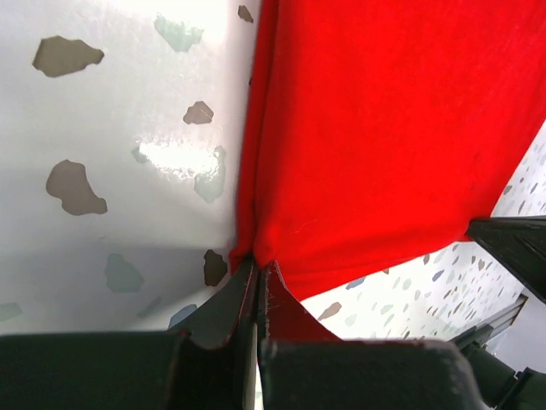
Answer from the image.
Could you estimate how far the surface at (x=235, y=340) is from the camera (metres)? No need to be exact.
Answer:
0.07 m
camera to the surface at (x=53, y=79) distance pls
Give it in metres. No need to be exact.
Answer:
0.08 m
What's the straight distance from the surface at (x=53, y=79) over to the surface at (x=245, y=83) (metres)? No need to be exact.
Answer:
0.06 m
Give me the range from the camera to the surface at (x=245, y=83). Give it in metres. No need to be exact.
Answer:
0.11 m
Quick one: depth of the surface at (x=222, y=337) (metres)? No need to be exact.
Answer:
0.07 m
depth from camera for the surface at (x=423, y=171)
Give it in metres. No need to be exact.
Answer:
0.19 m
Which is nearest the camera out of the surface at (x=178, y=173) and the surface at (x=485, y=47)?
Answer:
The surface at (x=178, y=173)
